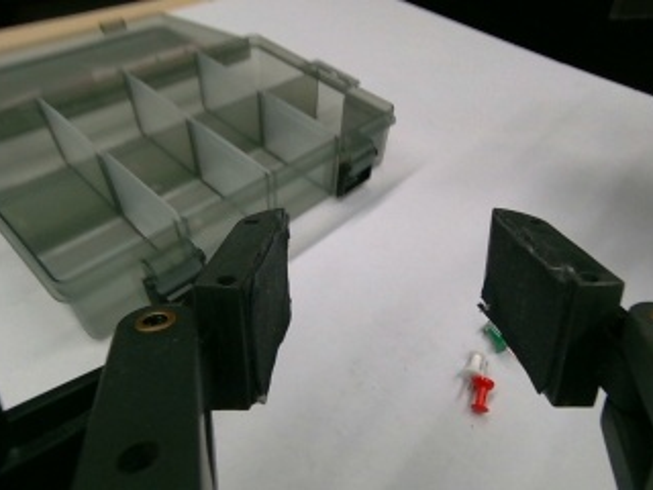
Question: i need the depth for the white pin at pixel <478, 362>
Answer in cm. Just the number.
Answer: 19.0

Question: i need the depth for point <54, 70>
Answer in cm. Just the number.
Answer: 33.3

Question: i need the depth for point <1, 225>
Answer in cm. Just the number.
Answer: 18.2

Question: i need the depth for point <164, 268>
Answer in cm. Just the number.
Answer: 18.6

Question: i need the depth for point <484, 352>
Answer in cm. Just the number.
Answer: 19.8

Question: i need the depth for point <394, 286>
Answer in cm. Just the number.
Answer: 22.2

